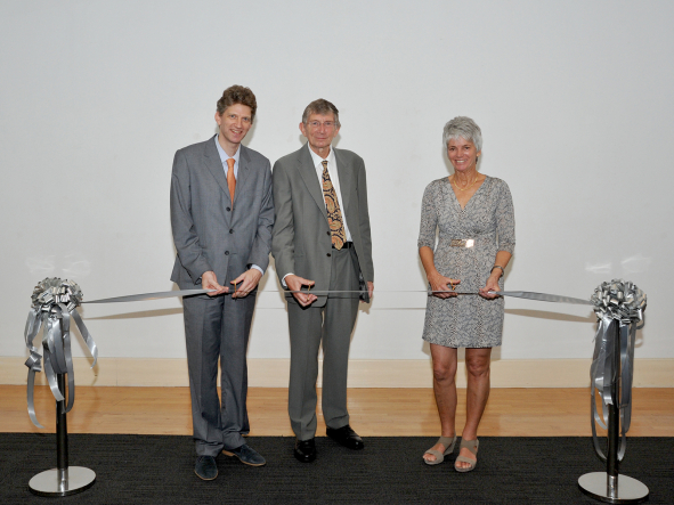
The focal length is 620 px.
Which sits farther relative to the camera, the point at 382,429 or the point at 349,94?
the point at 349,94

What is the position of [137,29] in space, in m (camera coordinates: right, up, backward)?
(-1.47, 1.64, -4.55)

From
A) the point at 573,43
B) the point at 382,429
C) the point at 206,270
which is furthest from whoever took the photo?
the point at 573,43

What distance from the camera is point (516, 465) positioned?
3.16 meters

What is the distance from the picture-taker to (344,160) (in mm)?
3473

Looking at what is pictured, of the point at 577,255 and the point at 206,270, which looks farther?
the point at 577,255

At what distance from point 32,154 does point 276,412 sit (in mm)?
2660

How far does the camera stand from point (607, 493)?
2800mm

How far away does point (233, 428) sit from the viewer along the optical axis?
3.21m

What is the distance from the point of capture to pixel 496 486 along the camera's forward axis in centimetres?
292

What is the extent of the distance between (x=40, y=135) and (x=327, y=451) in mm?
3196

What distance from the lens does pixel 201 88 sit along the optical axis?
4599 millimetres

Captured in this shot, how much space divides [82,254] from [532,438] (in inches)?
135

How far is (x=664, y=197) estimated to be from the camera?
4675 millimetres

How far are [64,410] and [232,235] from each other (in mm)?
1146

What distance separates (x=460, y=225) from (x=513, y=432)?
1.39m

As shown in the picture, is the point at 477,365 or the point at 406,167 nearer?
the point at 477,365

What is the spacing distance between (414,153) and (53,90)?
107 inches

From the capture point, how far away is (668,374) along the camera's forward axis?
4.76 m

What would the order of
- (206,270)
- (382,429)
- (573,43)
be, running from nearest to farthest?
(206,270) < (382,429) < (573,43)

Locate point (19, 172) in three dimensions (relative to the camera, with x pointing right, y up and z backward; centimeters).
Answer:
(-239, 60, -467)

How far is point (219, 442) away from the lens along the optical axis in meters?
3.17

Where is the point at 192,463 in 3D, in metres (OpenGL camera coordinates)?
(-0.74, -1.08, -3.17)
